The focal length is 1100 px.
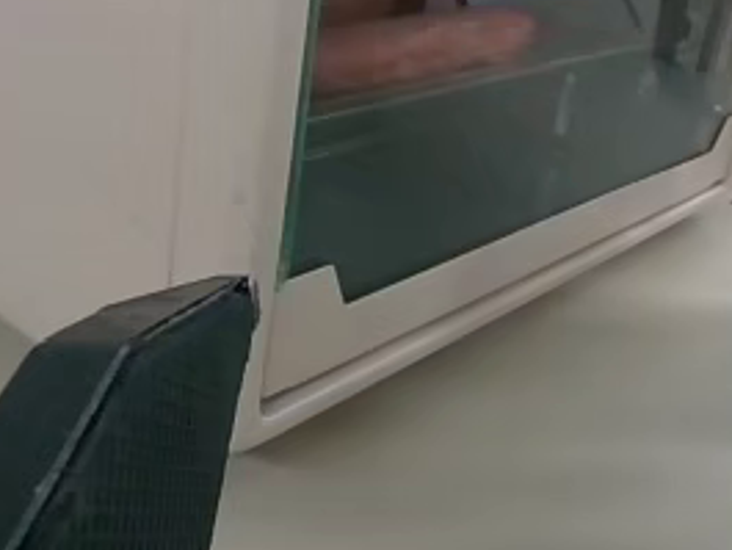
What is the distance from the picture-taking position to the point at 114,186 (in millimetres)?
236

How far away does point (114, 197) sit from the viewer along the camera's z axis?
0.780 ft

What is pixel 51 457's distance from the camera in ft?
0.23

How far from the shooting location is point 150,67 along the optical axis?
8.55 inches

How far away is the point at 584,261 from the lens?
344mm

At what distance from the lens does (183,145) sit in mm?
219

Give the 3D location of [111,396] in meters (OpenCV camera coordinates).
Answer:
(-0.016, 0.008, 0.074)

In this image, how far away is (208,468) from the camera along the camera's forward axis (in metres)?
0.09

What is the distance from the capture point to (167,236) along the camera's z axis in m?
0.23

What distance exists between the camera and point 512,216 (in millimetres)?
299

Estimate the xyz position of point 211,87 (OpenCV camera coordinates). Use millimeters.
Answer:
(-28, -35, 209)
